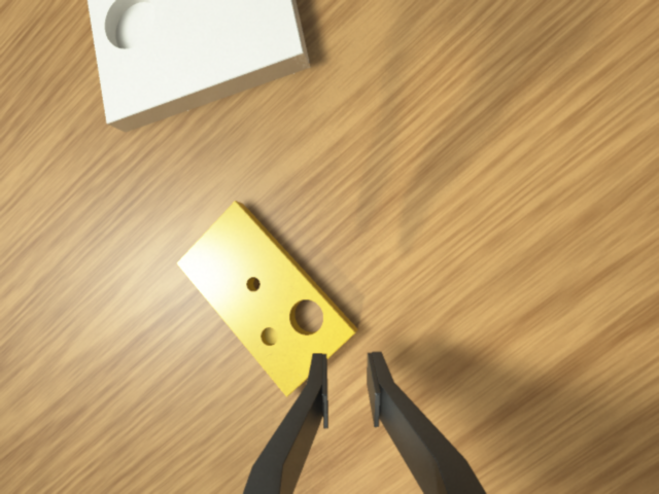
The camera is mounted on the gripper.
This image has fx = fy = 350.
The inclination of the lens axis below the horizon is 77 degrees.
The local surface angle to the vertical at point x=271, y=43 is 90 degrees.
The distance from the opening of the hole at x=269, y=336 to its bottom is 5 millimetres.
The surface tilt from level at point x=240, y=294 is 0 degrees.
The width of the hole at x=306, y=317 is 20 millimetres.
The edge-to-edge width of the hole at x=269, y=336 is 11 millimetres.
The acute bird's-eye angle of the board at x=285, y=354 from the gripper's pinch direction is 47 degrees.
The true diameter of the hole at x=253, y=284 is 9 millimetres.
